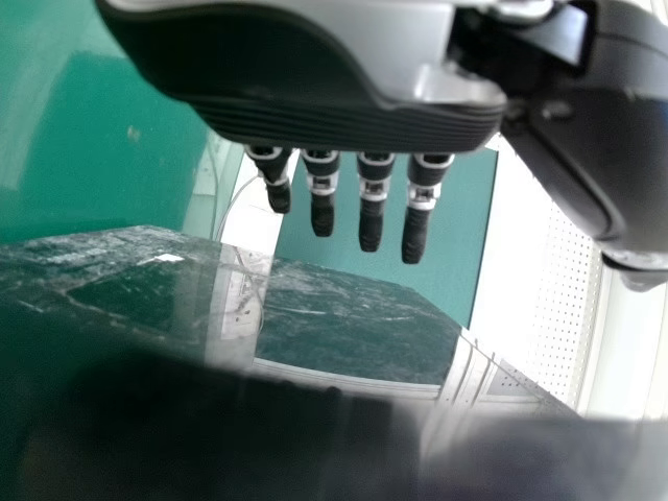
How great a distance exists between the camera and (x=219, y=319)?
0.162m

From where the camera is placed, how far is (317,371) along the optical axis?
14.2 centimetres

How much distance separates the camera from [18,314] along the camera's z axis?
0.331ft

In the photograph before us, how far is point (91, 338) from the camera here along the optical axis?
0.357 ft

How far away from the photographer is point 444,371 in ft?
0.567

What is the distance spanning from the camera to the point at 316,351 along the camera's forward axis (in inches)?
6.32

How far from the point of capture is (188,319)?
151mm

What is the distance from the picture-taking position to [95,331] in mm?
114

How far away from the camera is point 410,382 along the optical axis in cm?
15.2
